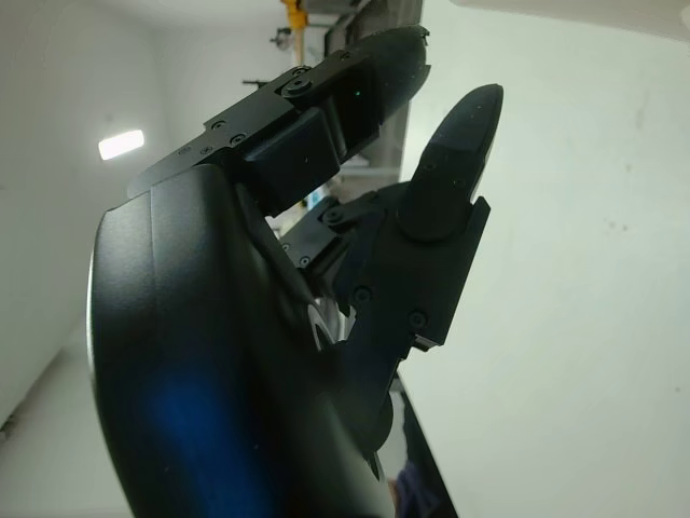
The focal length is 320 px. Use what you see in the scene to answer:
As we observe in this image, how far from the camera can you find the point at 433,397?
60.7 cm

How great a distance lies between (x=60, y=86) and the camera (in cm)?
210.1

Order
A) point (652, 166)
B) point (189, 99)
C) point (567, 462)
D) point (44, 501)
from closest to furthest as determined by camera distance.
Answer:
point (652, 166), point (567, 462), point (44, 501), point (189, 99)

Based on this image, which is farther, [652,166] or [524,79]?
[524,79]

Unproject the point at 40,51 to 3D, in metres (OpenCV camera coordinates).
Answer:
(-1.892, -1.271, 1.971)

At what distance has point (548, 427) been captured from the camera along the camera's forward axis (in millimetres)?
317

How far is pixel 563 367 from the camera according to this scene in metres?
0.294

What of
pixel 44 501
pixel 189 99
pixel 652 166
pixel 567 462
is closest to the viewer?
pixel 652 166

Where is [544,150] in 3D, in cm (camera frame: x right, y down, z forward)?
(19.3, -9.3, 29.6)

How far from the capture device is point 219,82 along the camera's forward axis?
2.928m

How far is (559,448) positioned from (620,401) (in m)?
0.099

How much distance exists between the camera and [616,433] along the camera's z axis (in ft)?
0.798

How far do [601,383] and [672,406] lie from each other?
5.5 centimetres

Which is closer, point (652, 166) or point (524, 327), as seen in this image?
point (652, 166)

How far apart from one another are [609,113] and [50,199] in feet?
9.310

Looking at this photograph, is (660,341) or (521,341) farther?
(521,341)

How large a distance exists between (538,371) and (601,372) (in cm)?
7.6

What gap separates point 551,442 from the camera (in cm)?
31.3

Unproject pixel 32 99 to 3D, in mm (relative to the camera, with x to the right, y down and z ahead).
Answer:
(-1916, -950, 1964)

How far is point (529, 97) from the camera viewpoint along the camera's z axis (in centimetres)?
31.1

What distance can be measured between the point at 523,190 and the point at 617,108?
0.111m

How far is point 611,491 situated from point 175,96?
3.552m

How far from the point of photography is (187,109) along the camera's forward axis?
298.1 cm
